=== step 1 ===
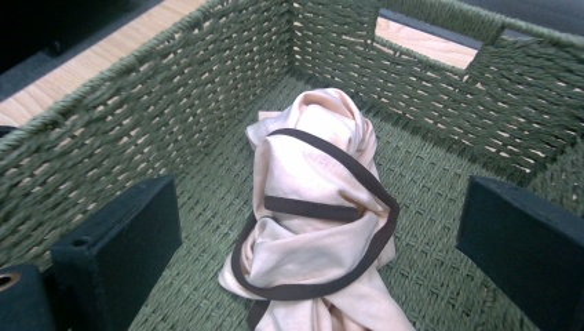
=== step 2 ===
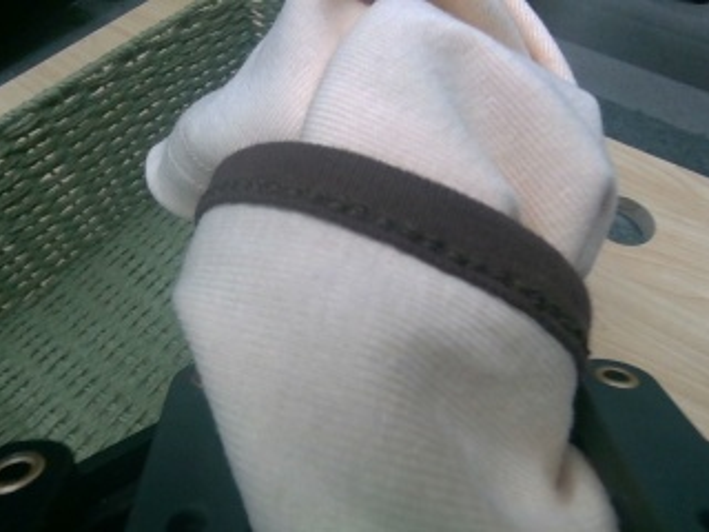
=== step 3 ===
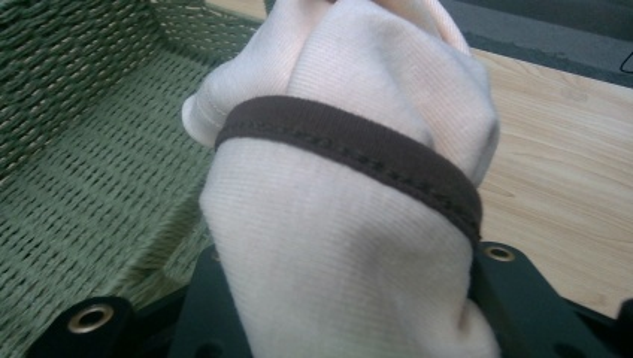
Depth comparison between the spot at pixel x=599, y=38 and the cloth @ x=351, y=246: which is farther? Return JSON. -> {"estimate": "spot at pixel x=599, y=38"}
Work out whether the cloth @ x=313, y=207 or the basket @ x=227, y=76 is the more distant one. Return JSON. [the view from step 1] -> {"estimate": "basket"}
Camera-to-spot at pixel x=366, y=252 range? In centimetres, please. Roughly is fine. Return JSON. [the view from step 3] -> {"estimate_cm": 5}
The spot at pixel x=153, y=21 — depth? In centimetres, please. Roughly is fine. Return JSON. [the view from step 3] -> {"estimate_cm": 38}
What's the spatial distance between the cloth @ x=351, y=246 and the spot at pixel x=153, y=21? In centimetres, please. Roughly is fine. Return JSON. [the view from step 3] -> {"estimate_cm": 43}
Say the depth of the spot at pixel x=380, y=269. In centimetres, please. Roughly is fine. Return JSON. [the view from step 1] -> {"estimate_cm": 22}
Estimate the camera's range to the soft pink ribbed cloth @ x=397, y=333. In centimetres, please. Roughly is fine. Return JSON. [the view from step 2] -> {"estimate_cm": 5}
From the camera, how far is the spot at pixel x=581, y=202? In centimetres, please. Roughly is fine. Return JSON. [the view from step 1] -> {"estimate_cm": 16}
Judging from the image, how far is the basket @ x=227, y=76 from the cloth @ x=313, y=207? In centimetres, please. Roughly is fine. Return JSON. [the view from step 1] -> {"estimate_cm": 15}
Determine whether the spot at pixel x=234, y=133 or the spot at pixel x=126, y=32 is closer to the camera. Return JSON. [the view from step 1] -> {"estimate": "spot at pixel x=234, y=133"}
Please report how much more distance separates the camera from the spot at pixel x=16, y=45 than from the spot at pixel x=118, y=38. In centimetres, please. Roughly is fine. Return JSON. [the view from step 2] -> {"estimate_cm": 86}
